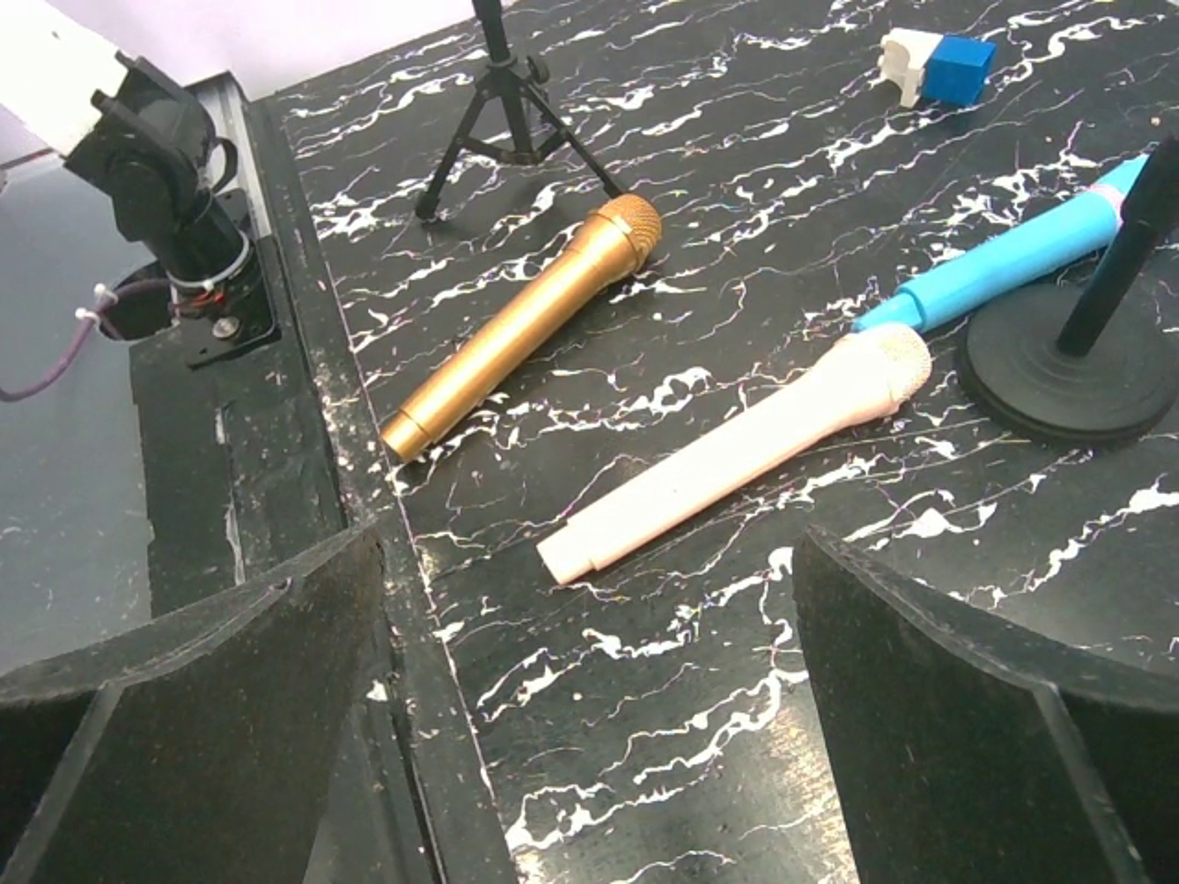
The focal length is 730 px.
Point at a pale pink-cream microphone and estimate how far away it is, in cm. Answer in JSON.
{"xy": [877, 367], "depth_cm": 37.7}
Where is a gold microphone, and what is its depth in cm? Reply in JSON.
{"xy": [616, 238], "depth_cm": 46.8}
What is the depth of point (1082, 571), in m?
0.345
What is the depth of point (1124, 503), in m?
0.361
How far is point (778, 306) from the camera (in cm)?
46.6
